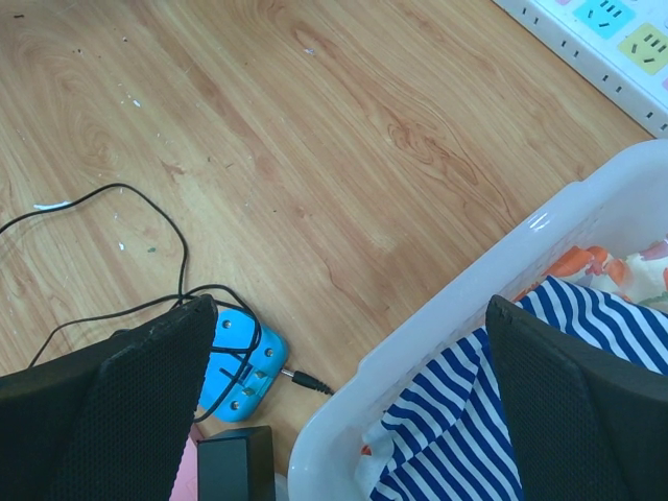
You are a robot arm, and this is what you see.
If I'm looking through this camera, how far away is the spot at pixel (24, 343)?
34.8 centimeters
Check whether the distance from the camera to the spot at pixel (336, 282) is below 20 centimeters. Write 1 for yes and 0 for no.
0
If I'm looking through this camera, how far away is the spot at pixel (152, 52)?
40.3 centimeters
